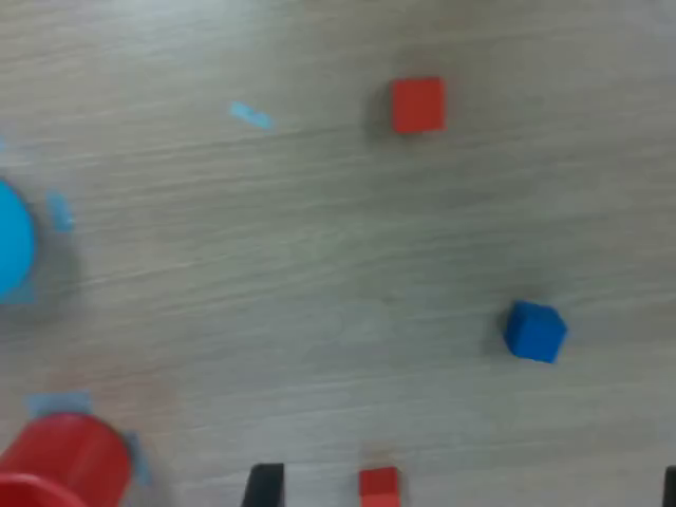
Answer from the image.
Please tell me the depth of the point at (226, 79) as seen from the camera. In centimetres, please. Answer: ~35.3 cm
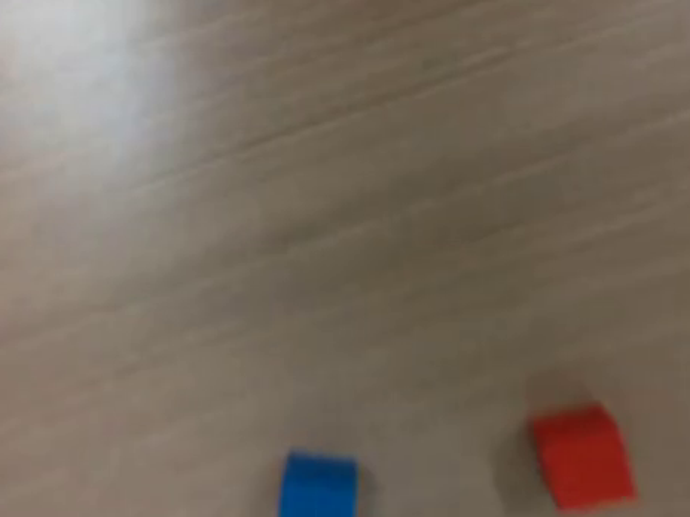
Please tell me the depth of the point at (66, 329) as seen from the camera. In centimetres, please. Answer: ~32.3 cm
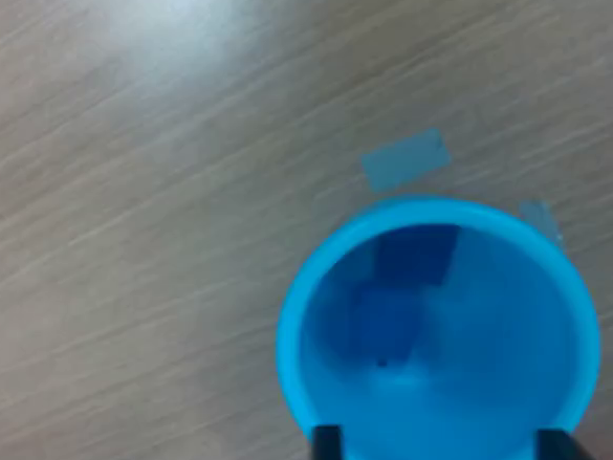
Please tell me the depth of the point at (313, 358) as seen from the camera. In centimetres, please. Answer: ~23.5 cm
